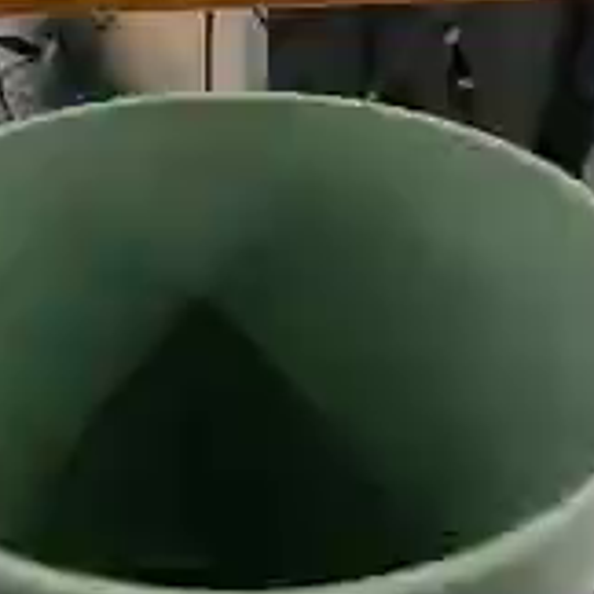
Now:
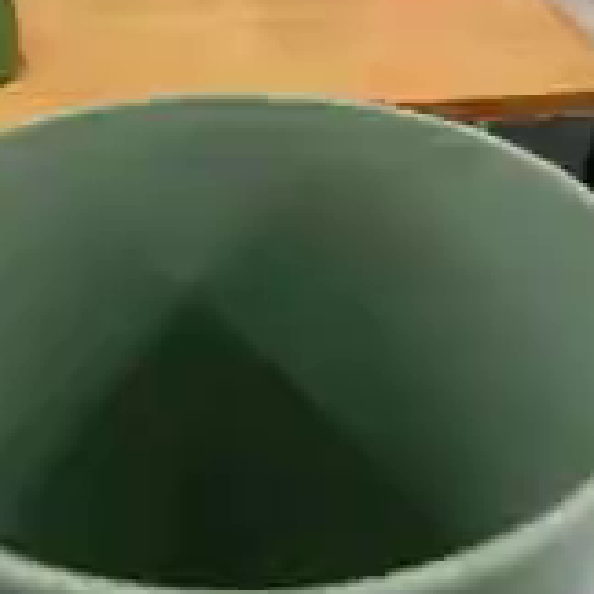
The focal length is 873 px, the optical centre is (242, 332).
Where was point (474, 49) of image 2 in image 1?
out of view
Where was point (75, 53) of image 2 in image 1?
out of view
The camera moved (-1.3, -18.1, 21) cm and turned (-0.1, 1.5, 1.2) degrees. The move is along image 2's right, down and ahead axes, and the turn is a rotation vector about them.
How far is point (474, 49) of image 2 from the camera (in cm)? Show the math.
In image 1: out of view, so can't triangulate
Depth ~ 74.7 cm
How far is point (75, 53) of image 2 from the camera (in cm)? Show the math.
In image 1: out of view, so can't triangulate
Depth ~ 73.2 cm
